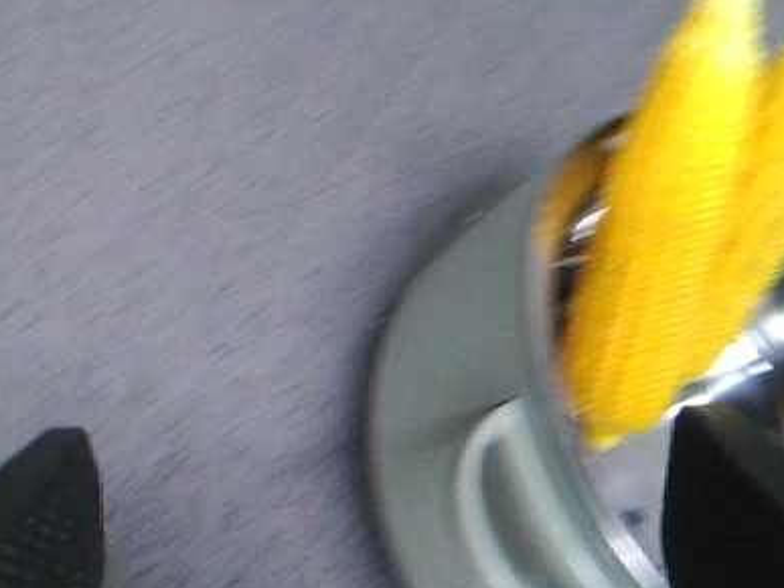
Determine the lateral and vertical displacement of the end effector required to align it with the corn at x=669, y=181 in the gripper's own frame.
right: 11.0 centimeters / down: 4.6 centimeters
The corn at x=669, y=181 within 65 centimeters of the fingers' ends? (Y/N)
Y
